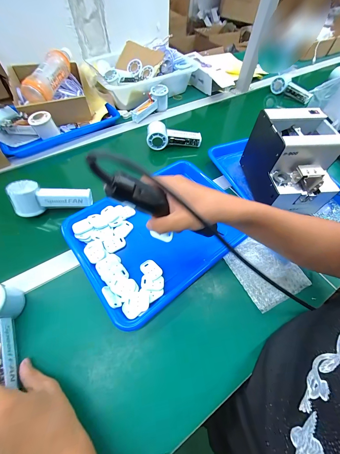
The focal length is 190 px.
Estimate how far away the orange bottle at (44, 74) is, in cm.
53.2
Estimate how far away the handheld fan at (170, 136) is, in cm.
53.2
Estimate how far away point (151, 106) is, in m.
0.57
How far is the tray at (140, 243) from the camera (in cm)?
38.1
